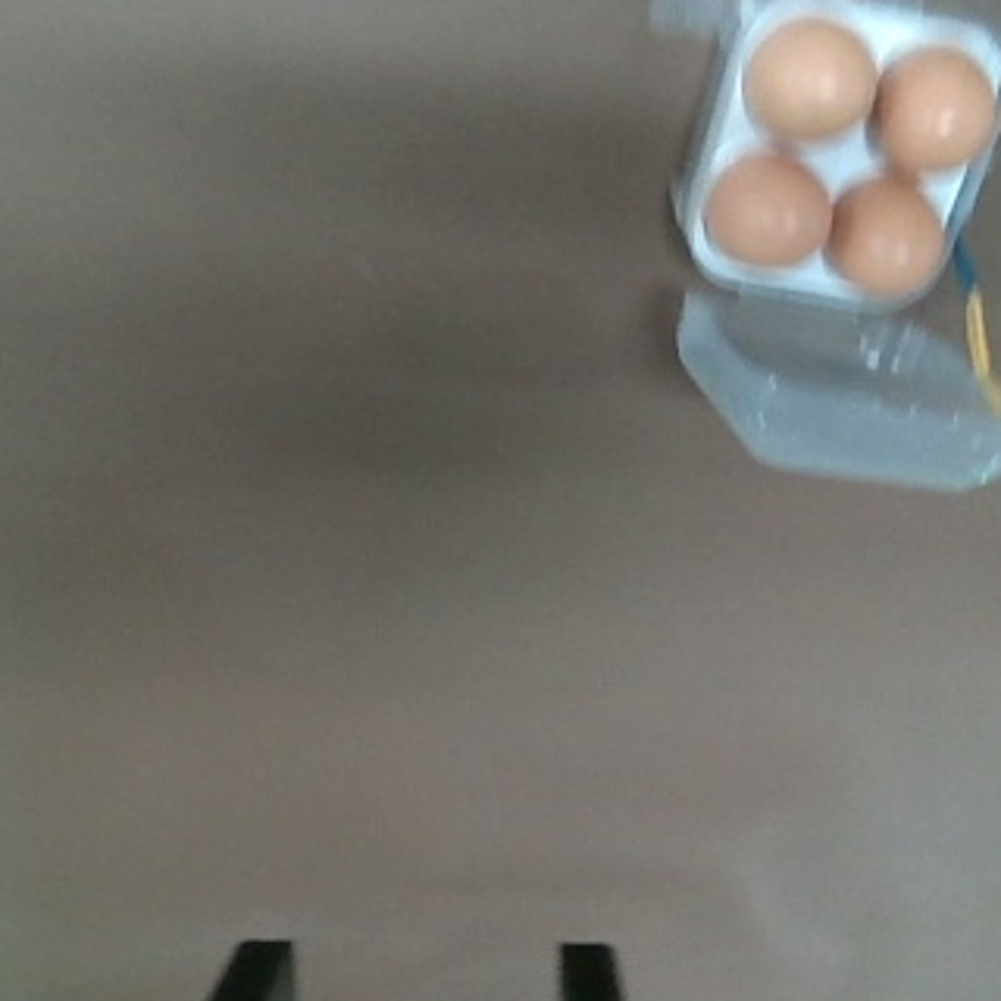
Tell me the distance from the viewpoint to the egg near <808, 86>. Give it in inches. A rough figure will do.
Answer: 16in
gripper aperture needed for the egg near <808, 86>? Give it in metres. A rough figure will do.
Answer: 0.04m
